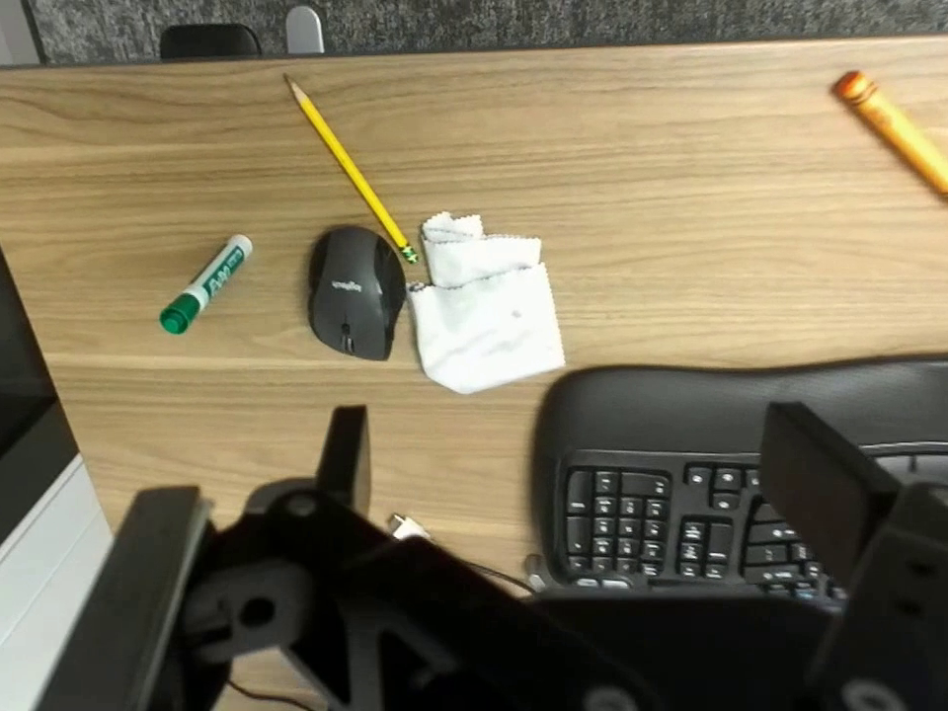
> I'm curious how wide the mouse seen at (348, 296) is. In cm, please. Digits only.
7
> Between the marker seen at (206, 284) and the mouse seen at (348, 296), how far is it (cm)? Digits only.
9
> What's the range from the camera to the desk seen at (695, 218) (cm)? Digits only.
47
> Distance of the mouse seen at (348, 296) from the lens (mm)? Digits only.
490
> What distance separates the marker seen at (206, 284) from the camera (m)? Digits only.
0.46
